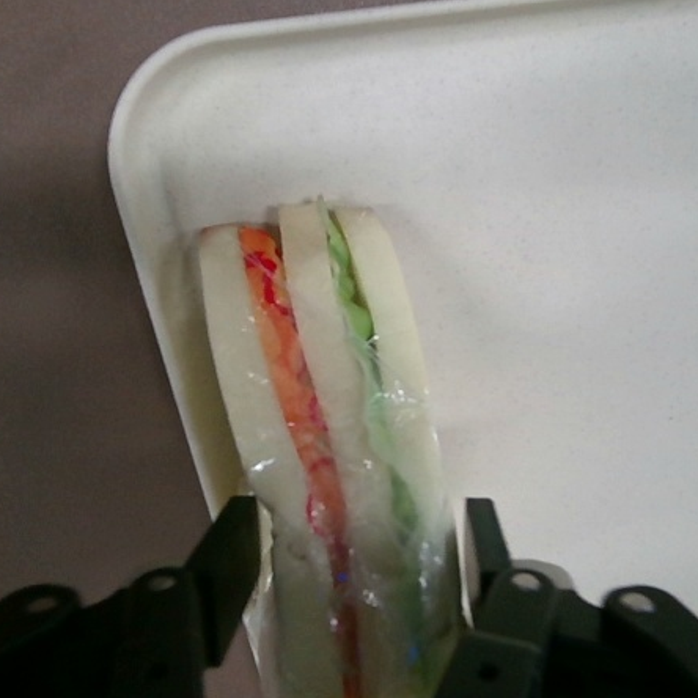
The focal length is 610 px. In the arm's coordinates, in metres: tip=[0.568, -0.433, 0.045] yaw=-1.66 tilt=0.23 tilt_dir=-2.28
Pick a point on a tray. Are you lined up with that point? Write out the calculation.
Tray: at (634, 183)
Going straight down, the gripper lands at: (364, 524)
Gap right in the picture: about 0.093 m
Gap up in the picture: about 0.085 m
Picture right, in the arm's axes = (cos(yaw), sin(yaw)) = (cos(-1.66), sin(-1.66)) = (-0.089, -0.996)
Picture up, in the arm's axes = (-sin(yaw), cos(yaw)) = (0.996, -0.089)
Move = gap right * picture right + gap up * picture up = 0.093 * (-0.089, -0.996) + 0.085 * (0.996, -0.089) = (0.076, -0.100) m
Target = tip + move = (0.568, -0.433) + (0.076, -0.100) = (0.644, -0.533) m
Length of the move = sqrt(0.076^2 + (-0.100)^2) = 0.126 m
Lined up (within 0.02 m)? 0.126 >= 0.02, so no
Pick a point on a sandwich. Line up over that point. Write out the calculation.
Sandwich: at (305, 297)
Going straight down, the gripper lands at: (364, 524)
Gap right in the picture: about -0.011 m
Gap up in the picture: about 0.061 m
Picture right, in the arm's axes = (cos(yaw), sin(yaw)) = (cos(-1.66), sin(-1.66)) = (-0.089, -0.996)
Picture up, in the arm's axes = (-sin(yaw), cos(yaw)) = (0.996, -0.089)
Move = gap right * picture right + gap up * picture up = -0.011 * (-0.089, -0.996) + 0.061 * (0.996, -0.089) = (0.062, 0.006) m
Target = tip + move = (0.568, -0.433) + (0.062, 0.006) = (0.630, -0.427) m
Length of the move = sqrt(0.062^2 + 0.006^2) = 0.062 m
Lined up before moving (within 0.02 m)? 0.062 >= 0.02, so no
